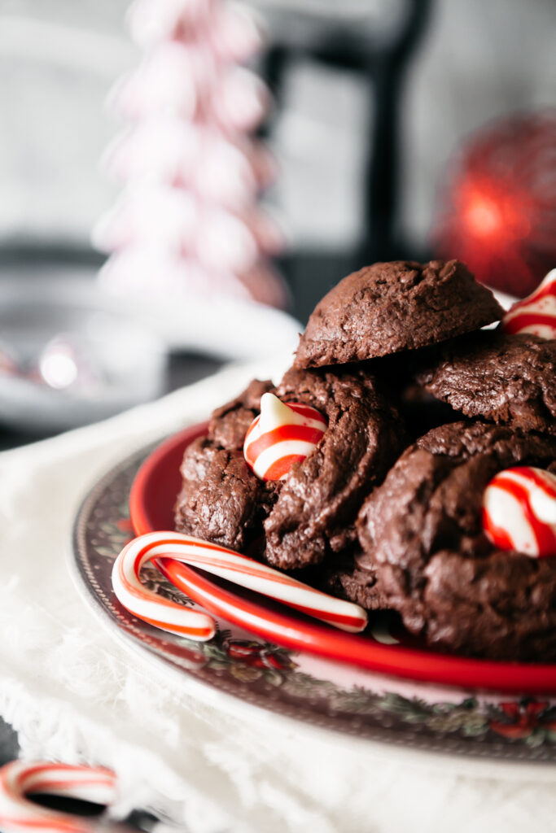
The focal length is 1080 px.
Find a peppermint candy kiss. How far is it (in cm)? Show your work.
Position in the image: (281, 437)
Endpoints: (252, 470), (308, 406)
Span in the image = √((308 - 252)² + (470 - 406)²) = 85 px
Actual span ≈ 2.1 cm
Depth = focal length · actual span / span in the image = 1080 · 2.1 / 85 = 26.7 cm
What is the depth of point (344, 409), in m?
0.272
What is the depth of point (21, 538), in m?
0.300
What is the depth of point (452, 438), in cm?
25.9
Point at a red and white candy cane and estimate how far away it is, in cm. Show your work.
Position in the image: (221, 569)
Endpoints: (114, 567), (364, 612)
Span in the image = √((364 - 114)² + (612 - 567)²) = 254 px
Actual span ≈ 5.9 cm
Depth = focal length · actual span / span in the image = 1080 · 5.9 / 254 = 25.1 cm
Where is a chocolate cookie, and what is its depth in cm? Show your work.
Position in the image: (308, 483)
Endpoints: (183, 531), (393, 410)
Span in the image = √((393 - 183)² + (531 - 410)²) = 242 px
Actual span ≈ 6.1 cm
Depth = focal length · actual span / span in the image = 1080 · 6.1 / 242 = 27.2 cm
